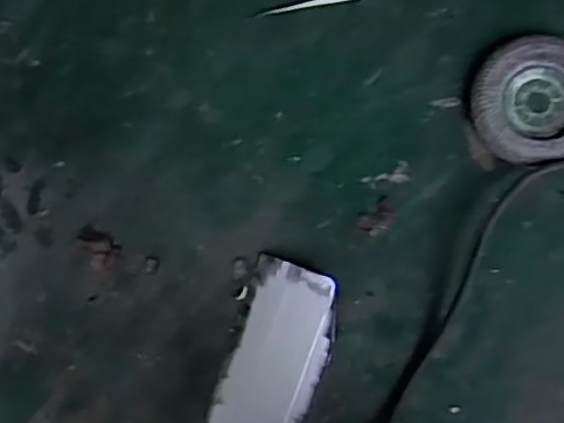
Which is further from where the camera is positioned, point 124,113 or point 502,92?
point 124,113

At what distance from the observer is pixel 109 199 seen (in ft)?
1.925

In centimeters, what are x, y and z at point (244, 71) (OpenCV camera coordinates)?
(-2.9, -10.9, 58.2)

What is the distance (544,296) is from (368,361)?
13.4 cm

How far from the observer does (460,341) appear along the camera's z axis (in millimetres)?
531

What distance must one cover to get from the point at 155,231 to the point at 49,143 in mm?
115

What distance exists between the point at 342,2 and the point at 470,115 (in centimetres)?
12.9

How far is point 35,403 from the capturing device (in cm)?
58.1

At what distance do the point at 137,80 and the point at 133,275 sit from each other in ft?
0.506

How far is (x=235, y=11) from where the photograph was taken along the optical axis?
22.95 inches

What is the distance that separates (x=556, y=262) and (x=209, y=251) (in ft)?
0.830

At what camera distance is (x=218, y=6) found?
0.585 meters

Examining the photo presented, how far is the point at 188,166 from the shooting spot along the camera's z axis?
58.0 cm

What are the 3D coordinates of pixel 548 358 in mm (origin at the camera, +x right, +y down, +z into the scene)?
(192, 106, 540)

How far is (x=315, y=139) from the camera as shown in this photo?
56.3 centimetres

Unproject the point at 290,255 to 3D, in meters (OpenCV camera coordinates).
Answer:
(0.006, 0.033, 0.564)

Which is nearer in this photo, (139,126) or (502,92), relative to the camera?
(502,92)

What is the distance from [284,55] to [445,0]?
4.99 inches

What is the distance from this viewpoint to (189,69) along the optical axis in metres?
0.588

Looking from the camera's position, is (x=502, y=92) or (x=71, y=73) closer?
(x=502, y=92)

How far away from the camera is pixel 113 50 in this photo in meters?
0.596
